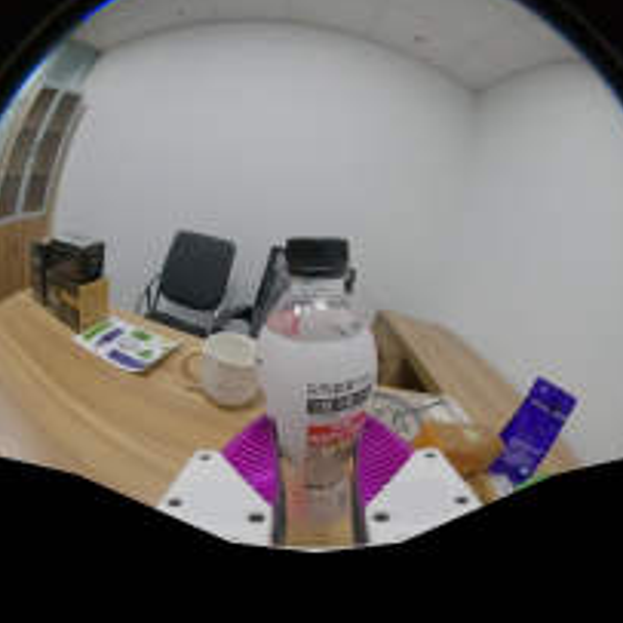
**Question:** Tell me which of the booklet at (127, 345) and the white mug at (228, 369) sits nearer to the lens.
**Answer:** white mug

**Question:** Distance of the spot at (461, 452) from the lens, in cm? Number only.
**Answer:** 29.4

**Question:** what is distance of the black office chair at (191, 277) to the camera
Use cm. Number only.
**Answer:** 130.0

